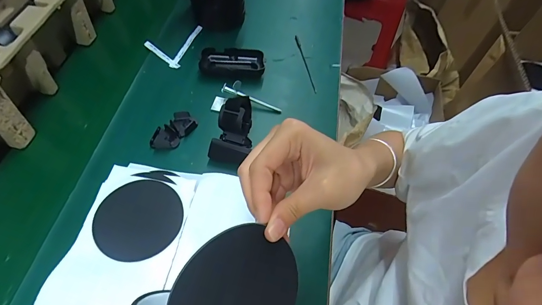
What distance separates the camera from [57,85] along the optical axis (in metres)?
0.511

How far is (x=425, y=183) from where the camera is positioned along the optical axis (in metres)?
0.311

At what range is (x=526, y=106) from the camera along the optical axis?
0.231m

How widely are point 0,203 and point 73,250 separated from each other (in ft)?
0.641

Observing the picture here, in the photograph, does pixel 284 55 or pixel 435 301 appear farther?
pixel 284 55

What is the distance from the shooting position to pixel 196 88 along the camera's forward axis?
1.715 ft

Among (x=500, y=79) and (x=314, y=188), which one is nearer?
(x=314, y=188)

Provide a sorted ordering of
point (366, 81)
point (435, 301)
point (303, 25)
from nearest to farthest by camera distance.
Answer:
point (435, 301) < point (303, 25) < point (366, 81)

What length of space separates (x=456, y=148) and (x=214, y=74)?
0.388m

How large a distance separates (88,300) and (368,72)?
41.35 inches

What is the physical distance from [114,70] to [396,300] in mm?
649

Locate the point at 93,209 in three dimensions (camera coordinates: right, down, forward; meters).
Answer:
(-0.206, 0.067, 0.361)

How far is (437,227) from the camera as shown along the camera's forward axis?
0.283 metres

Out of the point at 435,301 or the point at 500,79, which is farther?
the point at 500,79

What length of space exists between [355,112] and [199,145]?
0.536 meters

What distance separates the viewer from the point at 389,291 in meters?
0.368

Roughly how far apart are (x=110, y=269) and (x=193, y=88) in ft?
1.007

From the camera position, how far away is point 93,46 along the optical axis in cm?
59.4

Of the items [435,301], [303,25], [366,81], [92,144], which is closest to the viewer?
[435,301]

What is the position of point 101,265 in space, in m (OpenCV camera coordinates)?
(-0.176, 0.117, 0.323)

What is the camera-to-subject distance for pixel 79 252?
33.0 centimetres

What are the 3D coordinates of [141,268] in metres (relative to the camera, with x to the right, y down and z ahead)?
(-0.135, 0.120, 0.324)

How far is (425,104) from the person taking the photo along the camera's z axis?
3.688 ft
